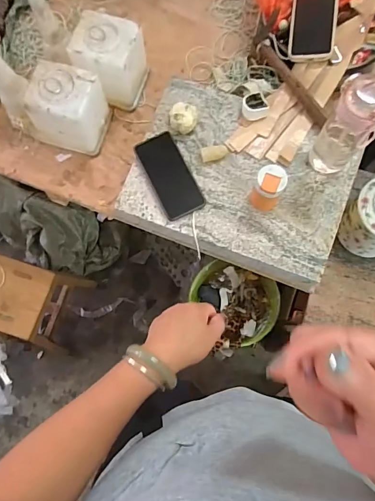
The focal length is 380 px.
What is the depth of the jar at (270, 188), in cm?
65.1
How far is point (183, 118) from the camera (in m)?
0.685
